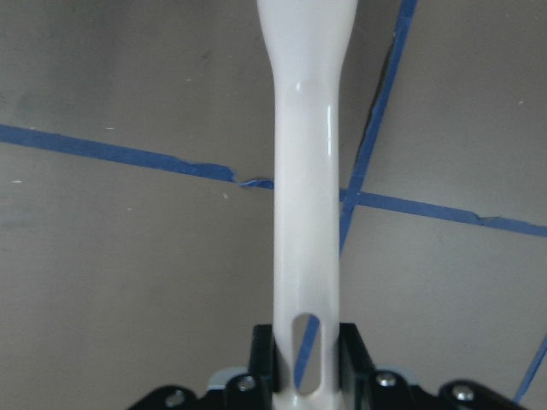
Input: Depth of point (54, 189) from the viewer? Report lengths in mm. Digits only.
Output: 235
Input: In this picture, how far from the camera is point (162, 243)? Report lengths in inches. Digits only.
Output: 10.3
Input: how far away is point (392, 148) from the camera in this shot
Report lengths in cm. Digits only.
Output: 27.1
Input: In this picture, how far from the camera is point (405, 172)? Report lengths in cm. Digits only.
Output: 28.0
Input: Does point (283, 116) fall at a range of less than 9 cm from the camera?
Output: No
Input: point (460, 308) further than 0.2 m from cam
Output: Yes
